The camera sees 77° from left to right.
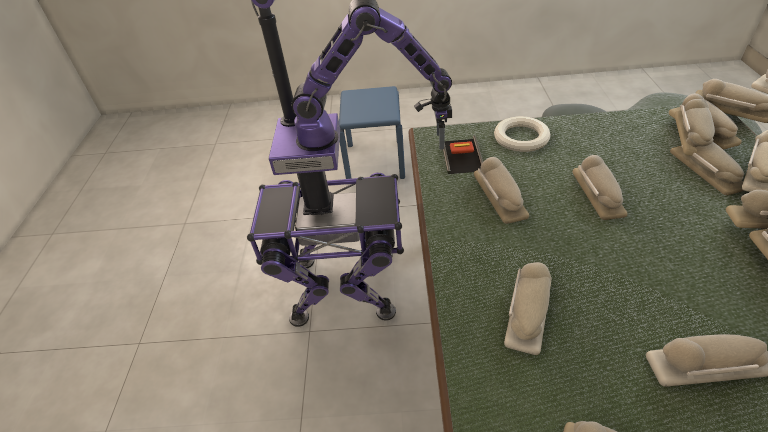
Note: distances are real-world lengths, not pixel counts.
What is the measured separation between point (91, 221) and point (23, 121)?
808 millimetres

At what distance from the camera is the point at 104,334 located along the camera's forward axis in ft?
7.54

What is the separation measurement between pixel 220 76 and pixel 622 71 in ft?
10.05

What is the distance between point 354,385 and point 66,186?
8.078 feet

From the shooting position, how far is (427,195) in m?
1.77

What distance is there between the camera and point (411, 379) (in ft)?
6.59

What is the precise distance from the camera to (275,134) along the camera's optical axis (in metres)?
1.83

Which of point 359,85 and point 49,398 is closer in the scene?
point 49,398

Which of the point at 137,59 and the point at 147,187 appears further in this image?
the point at 137,59

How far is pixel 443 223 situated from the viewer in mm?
1659

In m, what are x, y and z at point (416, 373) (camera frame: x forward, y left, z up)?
(2.028, -0.137, -0.663)

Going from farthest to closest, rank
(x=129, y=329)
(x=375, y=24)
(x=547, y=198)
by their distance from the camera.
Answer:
(x=129, y=329)
(x=547, y=198)
(x=375, y=24)

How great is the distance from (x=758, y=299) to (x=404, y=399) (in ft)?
4.09

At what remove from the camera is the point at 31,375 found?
2166 millimetres

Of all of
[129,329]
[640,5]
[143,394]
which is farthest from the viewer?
[640,5]

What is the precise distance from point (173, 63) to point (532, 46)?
8.700ft

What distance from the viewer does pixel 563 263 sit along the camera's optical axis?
1.49m

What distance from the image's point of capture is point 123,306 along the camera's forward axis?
2.41 m

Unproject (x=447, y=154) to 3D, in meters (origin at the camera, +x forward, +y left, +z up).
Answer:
(1.936, -0.255, 0.247)

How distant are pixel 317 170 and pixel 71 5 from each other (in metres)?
2.70

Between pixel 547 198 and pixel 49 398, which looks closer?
pixel 547 198

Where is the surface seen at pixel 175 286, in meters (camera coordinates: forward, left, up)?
(2.479, 1.073, -0.363)

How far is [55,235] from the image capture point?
9.306 ft
